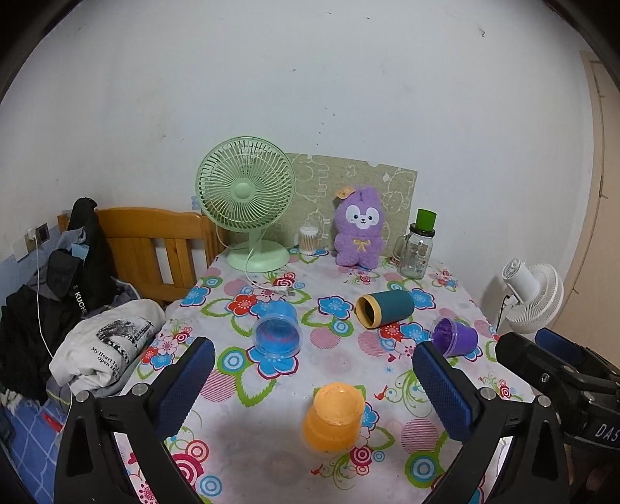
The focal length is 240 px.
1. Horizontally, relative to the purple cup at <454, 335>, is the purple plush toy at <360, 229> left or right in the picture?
left
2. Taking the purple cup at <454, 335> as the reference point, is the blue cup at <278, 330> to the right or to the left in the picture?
left
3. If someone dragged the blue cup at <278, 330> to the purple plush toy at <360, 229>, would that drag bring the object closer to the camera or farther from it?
farther
